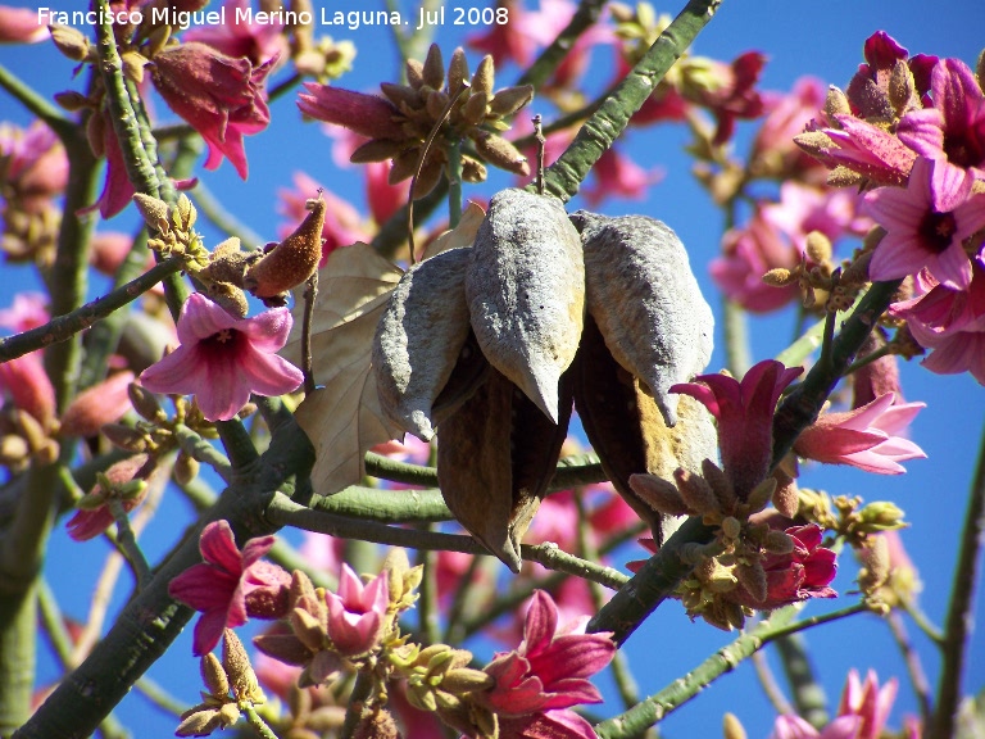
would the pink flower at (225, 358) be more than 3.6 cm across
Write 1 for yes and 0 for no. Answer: 1
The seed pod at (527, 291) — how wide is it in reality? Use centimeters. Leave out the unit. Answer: 3.5
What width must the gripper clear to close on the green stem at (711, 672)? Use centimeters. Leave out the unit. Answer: 0.7
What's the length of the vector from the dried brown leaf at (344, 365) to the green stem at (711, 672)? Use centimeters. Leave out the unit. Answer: 17.0
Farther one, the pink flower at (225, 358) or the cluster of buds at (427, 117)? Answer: cluster of buds
